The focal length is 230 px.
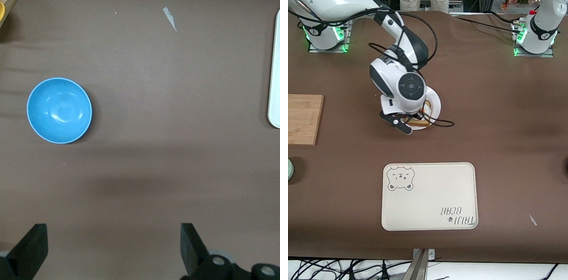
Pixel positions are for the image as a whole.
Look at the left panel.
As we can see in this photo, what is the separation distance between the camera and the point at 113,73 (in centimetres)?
49.6

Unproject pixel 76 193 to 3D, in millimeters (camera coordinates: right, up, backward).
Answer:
(-152, -128, -534)

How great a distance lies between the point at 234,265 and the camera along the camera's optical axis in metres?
0.102

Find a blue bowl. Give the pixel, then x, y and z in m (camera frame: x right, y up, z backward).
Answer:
(59,110), at (-0.180, 0.065, -0.494)

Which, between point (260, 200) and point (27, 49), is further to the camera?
point (260, 200)

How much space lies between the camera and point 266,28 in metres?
0.493

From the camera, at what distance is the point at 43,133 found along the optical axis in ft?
1.548

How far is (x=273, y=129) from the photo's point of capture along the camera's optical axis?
1.723 ft

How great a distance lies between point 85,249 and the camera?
557mm

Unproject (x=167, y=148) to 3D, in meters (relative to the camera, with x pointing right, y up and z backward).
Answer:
(0.063, -0.020, -0.524)

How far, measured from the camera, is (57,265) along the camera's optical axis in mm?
561

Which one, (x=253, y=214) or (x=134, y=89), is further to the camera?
(x=253, y=214)

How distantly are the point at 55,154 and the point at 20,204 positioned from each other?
155mm

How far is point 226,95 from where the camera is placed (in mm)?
510

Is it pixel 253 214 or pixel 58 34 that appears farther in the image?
pixel 253 214

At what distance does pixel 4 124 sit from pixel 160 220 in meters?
0.433

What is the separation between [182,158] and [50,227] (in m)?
0.365

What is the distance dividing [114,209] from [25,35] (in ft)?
1.455
